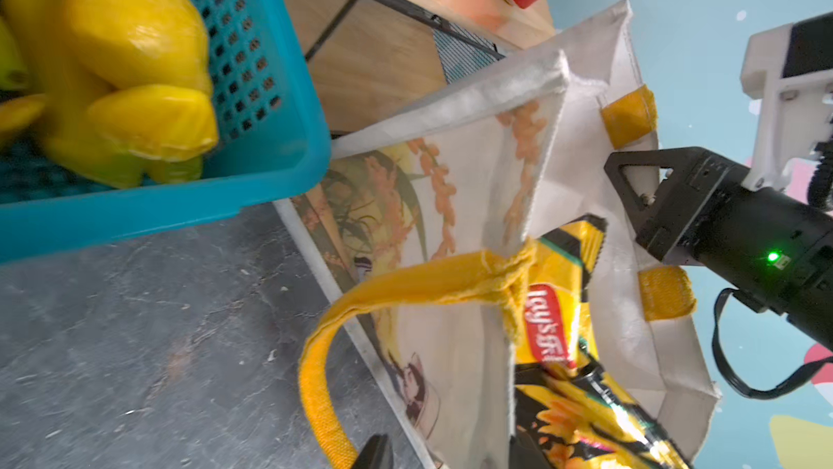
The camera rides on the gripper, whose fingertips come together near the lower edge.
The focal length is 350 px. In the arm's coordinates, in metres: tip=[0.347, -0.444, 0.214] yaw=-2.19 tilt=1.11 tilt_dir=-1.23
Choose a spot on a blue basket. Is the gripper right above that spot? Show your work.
Blue basket: pixel (40, 223)
Going straight down, the gripper lands at: (203, 426)
Gap right in the image ~ -0.089 m
Gap up in the image ~ 0.064 m
Image right, in the arm's axes = (cos(yaw), sin(yaw)) = (cos(-2.19), sin(-2.19)) = (-0.580, -0.814)
Image up, in the arm's axes = (-sin(yaw), cos(yaw)) = (0.814, -0.580)
Move = gap right * image right + gap up * image up = -0.089 * (-0.580, -0.814) + 0.064 * (0.814, -0.580) = (0.104, 0.035) m
New position = tip + move = (0.347, -0.444) + (0.104, 0.035) = (0.451, -0.409) m
Length of the move = sqrt(0.104**2 + 0.035**2) = 0.110 m
Lined up (within 0.02 m)? 0.110 >= 0.02, so no
